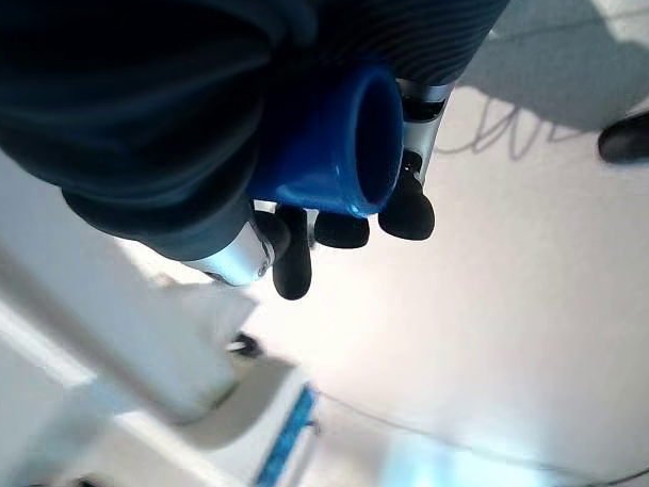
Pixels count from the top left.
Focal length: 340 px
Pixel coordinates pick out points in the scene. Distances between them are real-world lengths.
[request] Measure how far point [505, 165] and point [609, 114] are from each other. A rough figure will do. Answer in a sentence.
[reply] Measured in 3D, the distance from point [505, 165] to point [609, 114] is 13 centimetres.
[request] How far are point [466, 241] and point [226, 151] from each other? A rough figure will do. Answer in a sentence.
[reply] A string stretched from point [466, 241] to point [226, 151] would measure 67 centimetres.
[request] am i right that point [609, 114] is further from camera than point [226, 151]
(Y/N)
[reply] Y
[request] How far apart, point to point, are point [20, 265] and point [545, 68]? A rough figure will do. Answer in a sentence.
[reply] Taking depth into account, point [20, 265] and point [545, 68] are 58 centimetres apart.
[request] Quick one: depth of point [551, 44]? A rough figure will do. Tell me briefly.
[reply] The z-distance from the camera to point [551, 44] is 45 centimetres.
